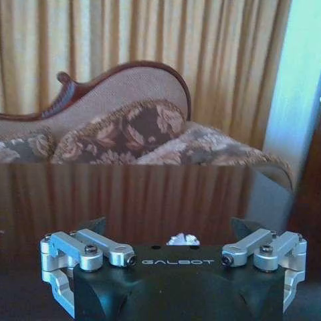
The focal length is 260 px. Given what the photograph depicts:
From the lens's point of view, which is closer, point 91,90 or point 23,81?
point 91,90

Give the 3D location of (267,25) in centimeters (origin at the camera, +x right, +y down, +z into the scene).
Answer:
(92.2, -115.9, 225.4)

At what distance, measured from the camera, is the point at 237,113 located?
2431mm

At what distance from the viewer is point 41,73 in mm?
1933

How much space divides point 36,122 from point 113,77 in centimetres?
52.4

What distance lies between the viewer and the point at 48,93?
6.542ft

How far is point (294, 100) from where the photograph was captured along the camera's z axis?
1789mm

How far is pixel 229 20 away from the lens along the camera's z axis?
2.178 m

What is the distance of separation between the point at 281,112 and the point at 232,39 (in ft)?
2.542

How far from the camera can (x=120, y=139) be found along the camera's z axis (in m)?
1.392

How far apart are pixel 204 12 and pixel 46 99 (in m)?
1.424

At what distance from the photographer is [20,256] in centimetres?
25.6

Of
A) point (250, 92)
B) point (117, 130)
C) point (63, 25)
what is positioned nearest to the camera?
point (117, 130)

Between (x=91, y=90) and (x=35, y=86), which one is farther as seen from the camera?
(x=35, y=86)

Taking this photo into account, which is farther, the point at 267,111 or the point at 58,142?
the point at 267,111

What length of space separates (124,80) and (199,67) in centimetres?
90.2

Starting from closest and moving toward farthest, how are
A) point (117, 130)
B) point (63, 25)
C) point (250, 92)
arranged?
point (117, 130) < point (63, 25) < point (250, 92)

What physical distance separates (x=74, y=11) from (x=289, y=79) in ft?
5.241

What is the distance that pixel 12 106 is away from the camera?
1.964m

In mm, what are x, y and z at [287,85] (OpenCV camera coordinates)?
(900, -533, 1857)

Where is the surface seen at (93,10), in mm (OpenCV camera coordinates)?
(-481, -1086, 1876)

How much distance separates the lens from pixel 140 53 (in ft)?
6.870

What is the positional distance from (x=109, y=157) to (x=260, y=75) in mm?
1717
